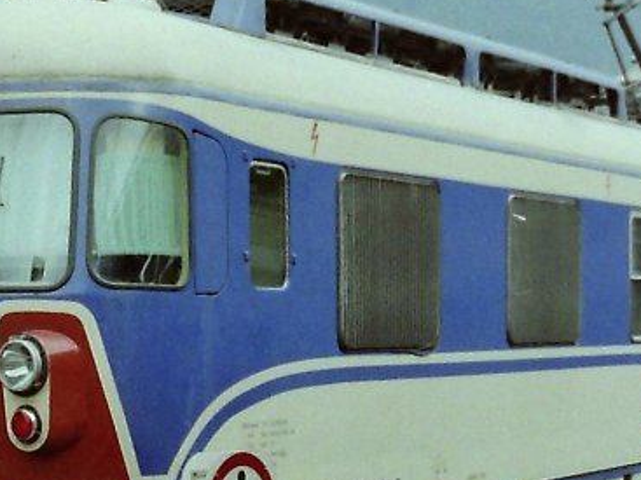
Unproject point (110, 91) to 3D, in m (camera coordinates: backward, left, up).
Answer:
(-7.21, 0.91, 0.64)

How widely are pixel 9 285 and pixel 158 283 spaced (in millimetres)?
628

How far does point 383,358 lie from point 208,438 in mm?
1474

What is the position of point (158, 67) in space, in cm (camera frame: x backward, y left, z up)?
(-730, 71, 76)

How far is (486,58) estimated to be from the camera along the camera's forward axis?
1040cm

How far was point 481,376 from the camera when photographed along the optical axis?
9.33 m

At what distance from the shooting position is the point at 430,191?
897 cm

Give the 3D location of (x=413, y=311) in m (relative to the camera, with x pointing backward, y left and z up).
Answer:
(-8.78, -0.50, -0.39)

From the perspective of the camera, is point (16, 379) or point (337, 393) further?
point (337, 393)

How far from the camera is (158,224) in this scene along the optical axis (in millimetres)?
7244

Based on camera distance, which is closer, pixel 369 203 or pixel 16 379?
pixel 16 379

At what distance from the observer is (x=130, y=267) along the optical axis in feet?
23.4

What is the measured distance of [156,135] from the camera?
728 centimetres

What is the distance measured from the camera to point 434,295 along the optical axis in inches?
352

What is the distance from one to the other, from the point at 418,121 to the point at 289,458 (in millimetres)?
2179

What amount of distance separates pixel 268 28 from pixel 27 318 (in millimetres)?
2435

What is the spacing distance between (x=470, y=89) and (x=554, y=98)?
1.54 meters

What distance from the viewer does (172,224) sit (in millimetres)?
7271

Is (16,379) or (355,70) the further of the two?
(355,70)

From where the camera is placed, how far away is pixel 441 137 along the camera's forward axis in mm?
9118

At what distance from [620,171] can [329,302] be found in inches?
146
